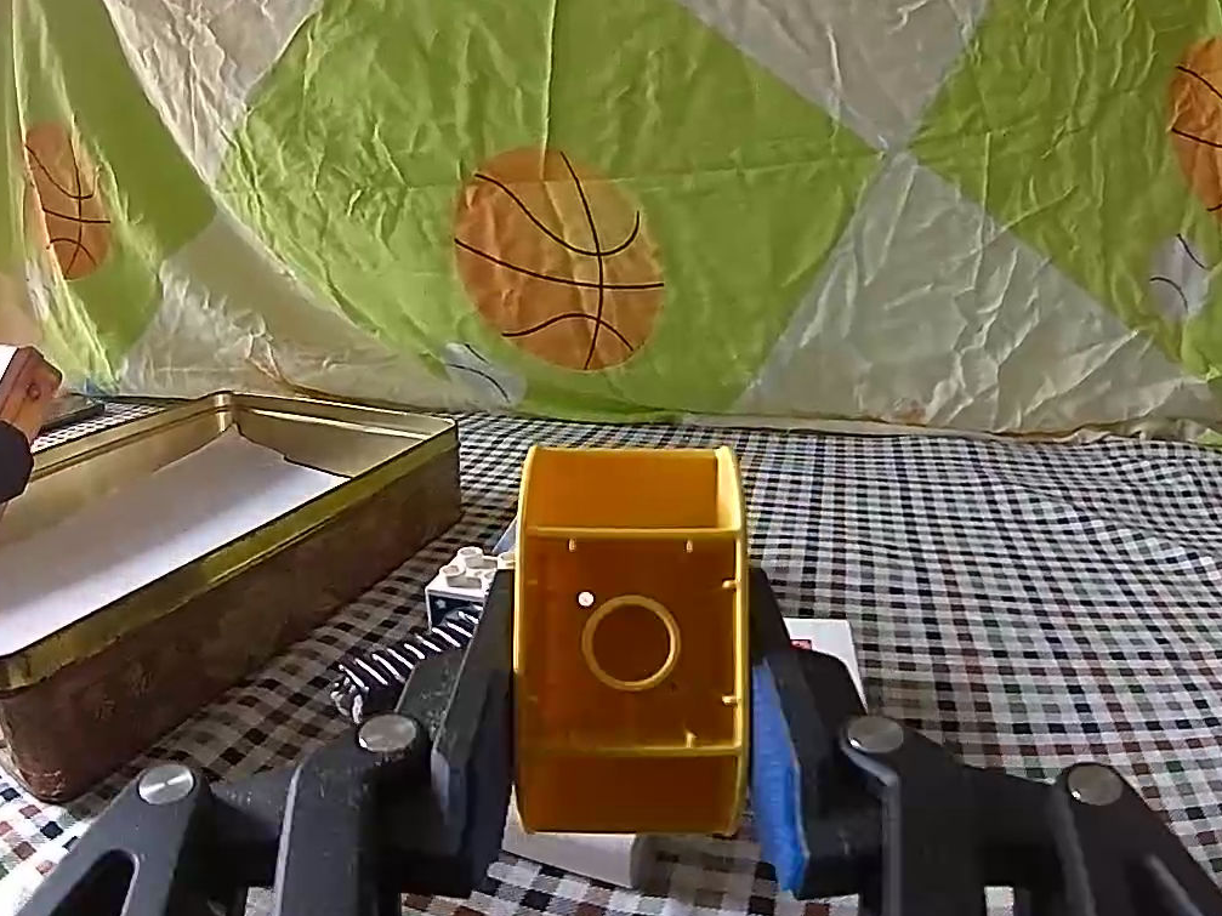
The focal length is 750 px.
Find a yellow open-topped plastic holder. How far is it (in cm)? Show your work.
Pixel: (631, 557)
Edge pixels: (513, 639), (748, 639)
Span in pixels = 748 - 513 = 235 px
Real span: about 3.2 cm
Depth = focal length * real span / span in pixels = 750 * 3.2 / 235 = 10.2 cm
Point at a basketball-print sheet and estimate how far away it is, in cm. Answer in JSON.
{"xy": [800, 26], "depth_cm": 46.6}
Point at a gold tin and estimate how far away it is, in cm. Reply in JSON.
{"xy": [72, 705], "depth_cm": 16.4}
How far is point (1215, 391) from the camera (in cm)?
46.0
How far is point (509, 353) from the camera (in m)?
0.55
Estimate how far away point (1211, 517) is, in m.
0.36
